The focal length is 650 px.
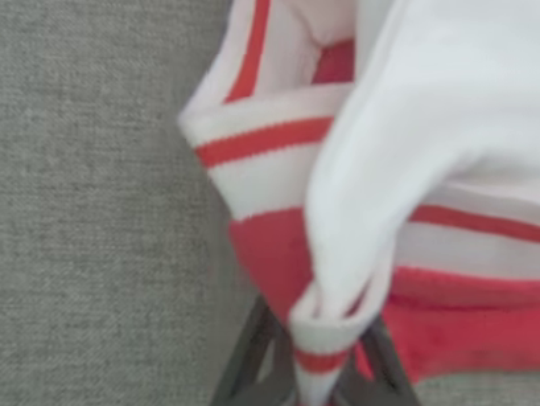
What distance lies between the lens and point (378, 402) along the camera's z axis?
0.250 ft

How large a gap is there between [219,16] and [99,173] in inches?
2.05

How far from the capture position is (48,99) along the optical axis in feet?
0.503

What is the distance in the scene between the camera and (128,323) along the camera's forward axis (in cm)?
14.4

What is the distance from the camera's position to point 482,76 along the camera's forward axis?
100 mm

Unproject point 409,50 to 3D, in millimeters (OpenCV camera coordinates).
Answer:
(20, -22, 94)

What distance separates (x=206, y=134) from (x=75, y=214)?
63mm

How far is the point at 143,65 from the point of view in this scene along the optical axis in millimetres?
161

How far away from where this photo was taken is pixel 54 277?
0.143 metres

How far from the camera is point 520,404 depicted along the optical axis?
161mm

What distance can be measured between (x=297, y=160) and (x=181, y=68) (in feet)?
0.262

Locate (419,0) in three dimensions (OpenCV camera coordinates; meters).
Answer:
(0.022, -0.030, 0.096)

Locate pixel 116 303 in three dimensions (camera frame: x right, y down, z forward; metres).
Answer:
(-0.034, 0.023, 0.144)

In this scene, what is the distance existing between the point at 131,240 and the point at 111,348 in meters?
0.025

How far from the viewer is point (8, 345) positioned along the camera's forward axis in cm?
13.7

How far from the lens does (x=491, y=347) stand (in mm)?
154
